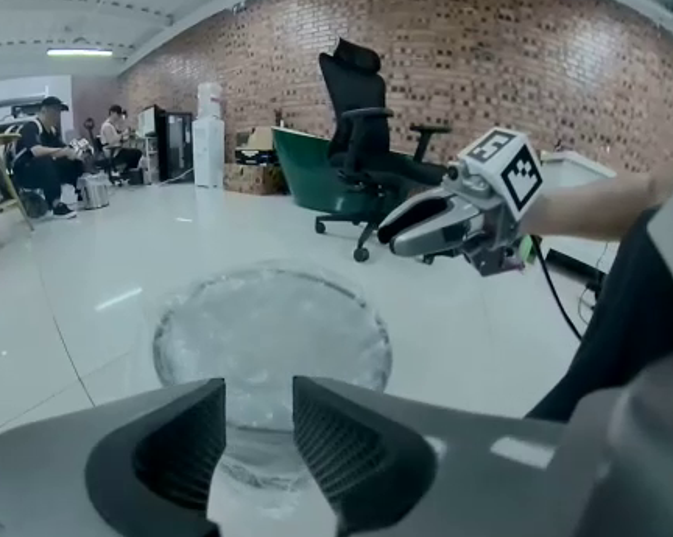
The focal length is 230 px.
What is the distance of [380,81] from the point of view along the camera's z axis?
1273 mm

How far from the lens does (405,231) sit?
0.880 feet

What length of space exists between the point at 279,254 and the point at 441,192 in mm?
810

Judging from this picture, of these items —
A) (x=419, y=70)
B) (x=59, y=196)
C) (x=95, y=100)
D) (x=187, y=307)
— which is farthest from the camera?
(x=95, y=100)

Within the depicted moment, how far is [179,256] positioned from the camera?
84.9 centimetres

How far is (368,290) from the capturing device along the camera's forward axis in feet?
2.831

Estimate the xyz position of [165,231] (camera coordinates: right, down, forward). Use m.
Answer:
(-0.937, -0.219, 1.075)

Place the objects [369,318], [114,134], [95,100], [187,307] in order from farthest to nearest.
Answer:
1. [95,100]
2. [114,134]
3. [369,318]
4. [187,307]

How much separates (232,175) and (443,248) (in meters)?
2.559

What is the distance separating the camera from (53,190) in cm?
95.5

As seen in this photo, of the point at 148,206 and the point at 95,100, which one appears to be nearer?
the point at 148,206

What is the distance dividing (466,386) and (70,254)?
5.277 feet

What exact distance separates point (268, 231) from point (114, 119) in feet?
11.833

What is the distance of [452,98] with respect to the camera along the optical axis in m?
1.746

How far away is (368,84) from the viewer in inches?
47.57

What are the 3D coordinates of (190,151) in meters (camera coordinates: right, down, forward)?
(-1.932, -1.682, 2.645)

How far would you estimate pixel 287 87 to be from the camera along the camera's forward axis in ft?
6.973

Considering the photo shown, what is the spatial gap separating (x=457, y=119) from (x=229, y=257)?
2.106 metres

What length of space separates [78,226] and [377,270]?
6.228 ft

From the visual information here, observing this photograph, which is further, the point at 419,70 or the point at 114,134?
the point at 114,134

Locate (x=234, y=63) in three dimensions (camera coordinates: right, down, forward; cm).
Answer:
(-106.1, -256.1, 215.0)

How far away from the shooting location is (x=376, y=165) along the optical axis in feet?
3.191

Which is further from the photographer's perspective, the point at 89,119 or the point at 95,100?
the point at 95,100
